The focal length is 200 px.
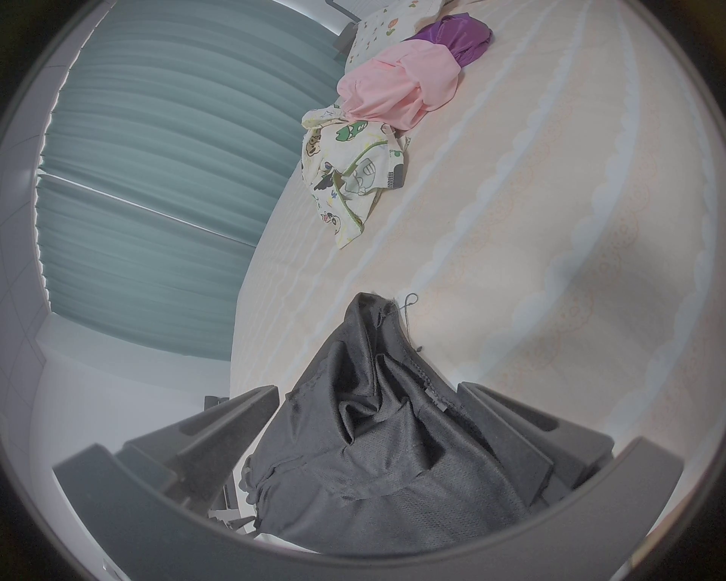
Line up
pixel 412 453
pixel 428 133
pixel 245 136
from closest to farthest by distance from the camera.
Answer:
pixel 412 453
pixel 428 133
pixel 245 136

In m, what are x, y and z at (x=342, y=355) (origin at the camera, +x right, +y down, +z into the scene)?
(-0.017, 0.057, 0.168)

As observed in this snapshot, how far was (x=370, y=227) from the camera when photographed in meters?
0.23

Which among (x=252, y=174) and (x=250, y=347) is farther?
(x=252, y=174)

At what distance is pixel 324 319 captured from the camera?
0.818 feet

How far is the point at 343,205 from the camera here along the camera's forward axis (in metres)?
0.23

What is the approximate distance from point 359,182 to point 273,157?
1.41 m

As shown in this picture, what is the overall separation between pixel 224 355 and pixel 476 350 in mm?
2816

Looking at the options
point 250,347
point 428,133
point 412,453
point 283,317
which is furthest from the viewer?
point 250,347

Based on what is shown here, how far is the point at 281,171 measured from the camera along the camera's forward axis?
1.25 metres

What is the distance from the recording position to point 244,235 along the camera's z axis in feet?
4.67

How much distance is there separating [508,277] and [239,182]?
1651 mm

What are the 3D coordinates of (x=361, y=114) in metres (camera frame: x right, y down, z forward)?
(-0.001, -0.236, 0.210)

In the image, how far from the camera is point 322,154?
245 millimetres

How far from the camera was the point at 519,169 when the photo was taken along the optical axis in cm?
10.6

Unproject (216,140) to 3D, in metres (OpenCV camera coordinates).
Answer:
(-0.995, -1.019, 0.924)

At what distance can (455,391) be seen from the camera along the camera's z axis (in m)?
0.11

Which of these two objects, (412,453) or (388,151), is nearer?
(412,453)

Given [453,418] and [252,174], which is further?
[252,174]

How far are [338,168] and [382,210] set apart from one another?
3.25 inches

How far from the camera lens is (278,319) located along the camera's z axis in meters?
0.41

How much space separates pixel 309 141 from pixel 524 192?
0.34 m

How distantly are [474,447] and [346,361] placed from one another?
11.6 cm
